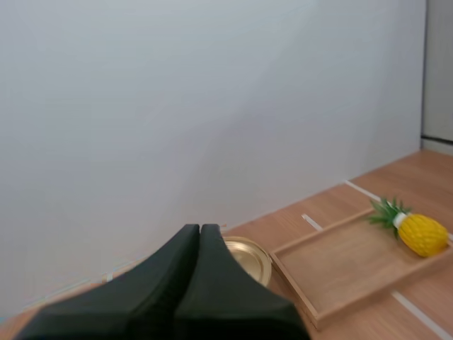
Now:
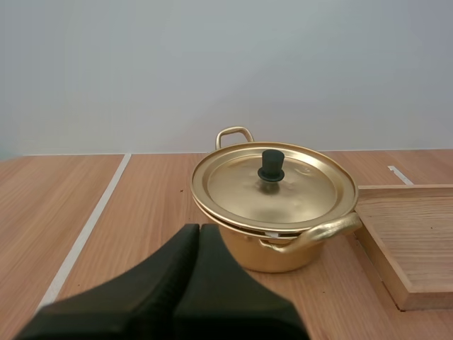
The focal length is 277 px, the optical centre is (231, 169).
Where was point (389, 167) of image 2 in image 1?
[303, 216]
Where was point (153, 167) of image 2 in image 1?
hidden
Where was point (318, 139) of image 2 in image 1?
[249, 211]
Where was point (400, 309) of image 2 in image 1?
[318, 330]
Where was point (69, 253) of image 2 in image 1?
out of view
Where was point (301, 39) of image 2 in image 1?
[210, 156]
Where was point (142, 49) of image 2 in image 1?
[100, 202]
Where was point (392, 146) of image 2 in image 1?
[302, 196]
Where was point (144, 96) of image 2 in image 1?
[111, 231]
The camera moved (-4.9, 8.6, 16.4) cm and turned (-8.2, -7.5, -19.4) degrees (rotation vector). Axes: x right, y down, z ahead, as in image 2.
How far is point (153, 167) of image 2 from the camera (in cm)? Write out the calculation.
In image 1: hidden, so can't triangulate
Depth ≈ 45.0 cm
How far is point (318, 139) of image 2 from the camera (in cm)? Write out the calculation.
In image 1: (249, 211)
Lens distortion: small
Corrected for the turn = (249, 211) rotated by (8.2, 7.5, 19.4) degrees = (276, 182)
Shift in y = 182 - 139 = 43 px
Pixels from centre = 182 - 169 = 13 px
Depth = (focal length * move down - pixels from centre * move ahead) / shift = (277 * 8.6 - 13 * 16.4) / 43 = (2382.2 - 213.2) / 43 = 2169 / 43 = 50.4 cm
